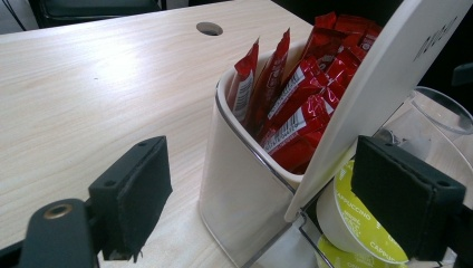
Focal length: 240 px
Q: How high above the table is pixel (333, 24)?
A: Its height is 15.5 cm.
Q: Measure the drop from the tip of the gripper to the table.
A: The tips are 13.0 cm up.
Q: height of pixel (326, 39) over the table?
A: Its height is 15.1 cm.
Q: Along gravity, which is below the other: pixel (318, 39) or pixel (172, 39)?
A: It's pixel (172, 39).
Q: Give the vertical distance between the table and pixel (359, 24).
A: It's 15.6 cm up.
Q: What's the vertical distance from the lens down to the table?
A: The camera is at 21.7 cm.
